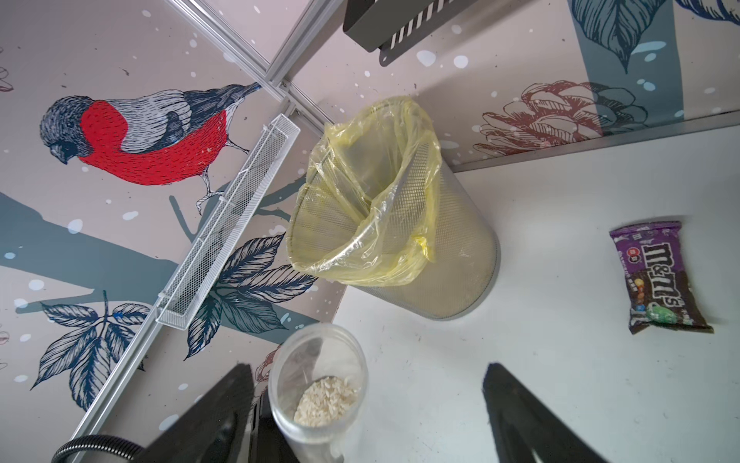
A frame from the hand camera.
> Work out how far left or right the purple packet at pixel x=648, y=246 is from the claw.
right 32.9 centimeters
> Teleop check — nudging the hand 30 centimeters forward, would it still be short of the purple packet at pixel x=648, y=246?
no
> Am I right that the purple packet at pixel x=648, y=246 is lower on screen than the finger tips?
no
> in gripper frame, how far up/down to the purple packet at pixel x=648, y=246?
down 6.6 centimeters
